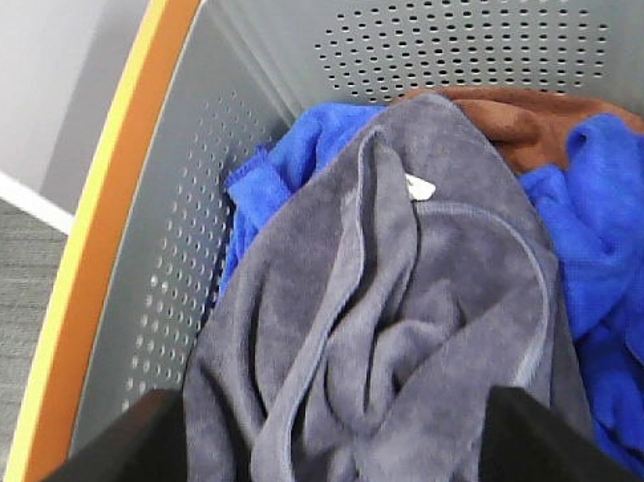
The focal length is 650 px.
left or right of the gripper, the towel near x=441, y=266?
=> right
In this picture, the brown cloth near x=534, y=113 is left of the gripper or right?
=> right
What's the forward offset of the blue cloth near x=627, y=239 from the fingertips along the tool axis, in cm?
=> 19.7
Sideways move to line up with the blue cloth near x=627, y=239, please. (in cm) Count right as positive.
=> 14.5
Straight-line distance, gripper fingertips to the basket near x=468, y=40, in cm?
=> 31.9
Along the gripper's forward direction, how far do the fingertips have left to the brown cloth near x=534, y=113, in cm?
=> 30.7
